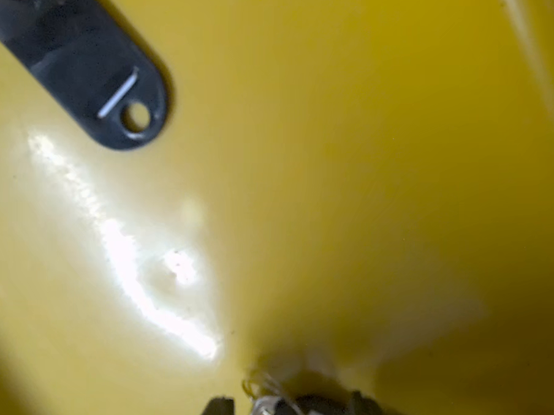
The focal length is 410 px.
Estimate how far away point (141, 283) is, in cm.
10.7
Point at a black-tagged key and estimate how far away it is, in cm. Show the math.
Position in the image: (51, 22)
Edges: (39, 81), (110, 15)
Size in the image = sqrt((110 - 39)^2 + (81 - 15)^2) = 97 px
True size: about 2.2 cm
Distance from the camera = focal length * true size / size in the image = 410 * 2.2 / 97 = 9.3 cm
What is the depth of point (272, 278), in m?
0.105
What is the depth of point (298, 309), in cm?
10.6
